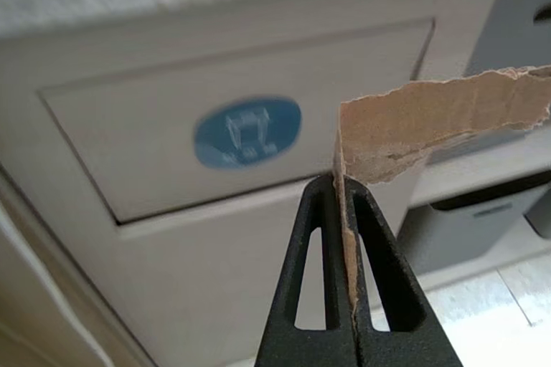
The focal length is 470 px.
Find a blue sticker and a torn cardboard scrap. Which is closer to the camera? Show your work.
Blue sticker: pixel (248, 131), depth ≈ 41.7 cm
Torn cardboard scrap: pixel (404, 122), depth ≈ 10.9 cm
Comparison: 10.9 < 41.7
Closer: torn cardboard scrap
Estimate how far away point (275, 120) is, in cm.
41.6
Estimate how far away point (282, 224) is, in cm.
55.7
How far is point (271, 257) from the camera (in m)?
0.609
